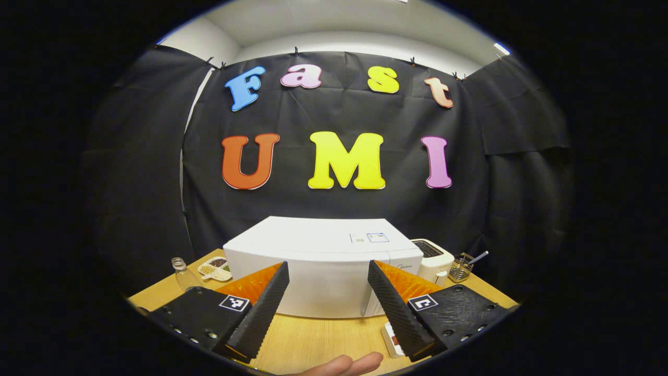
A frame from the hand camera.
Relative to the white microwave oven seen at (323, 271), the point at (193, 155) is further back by 34.8 centimeters.
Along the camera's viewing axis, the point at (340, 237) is 35.6 centimeters out.
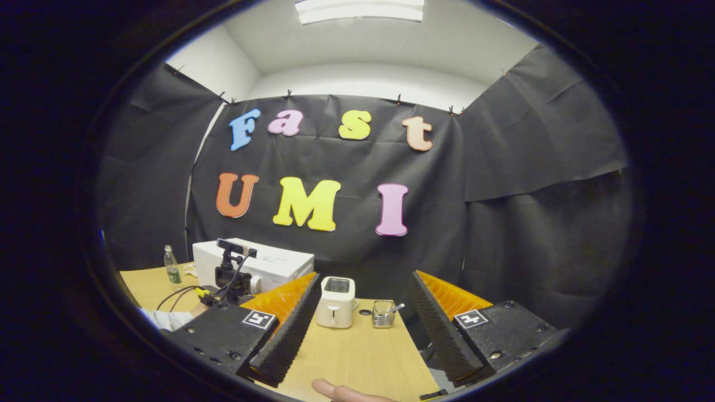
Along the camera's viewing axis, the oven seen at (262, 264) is 46.8 centimeters out.
